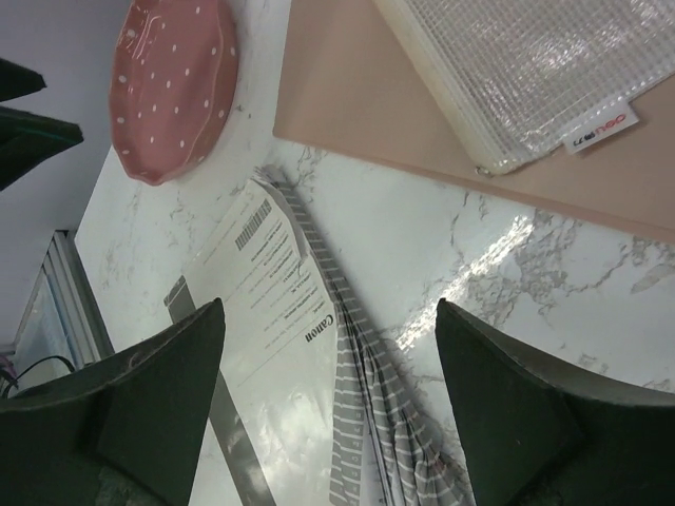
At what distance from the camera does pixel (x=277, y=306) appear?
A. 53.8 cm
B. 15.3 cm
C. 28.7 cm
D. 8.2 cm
C
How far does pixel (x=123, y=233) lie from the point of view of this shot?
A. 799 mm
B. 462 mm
B
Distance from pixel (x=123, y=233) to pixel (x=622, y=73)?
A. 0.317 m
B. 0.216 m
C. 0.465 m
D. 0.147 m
C
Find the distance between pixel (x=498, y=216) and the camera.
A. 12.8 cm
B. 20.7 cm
B
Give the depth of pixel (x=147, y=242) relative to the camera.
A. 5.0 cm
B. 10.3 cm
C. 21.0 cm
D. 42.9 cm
D
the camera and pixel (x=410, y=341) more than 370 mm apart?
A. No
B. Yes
A
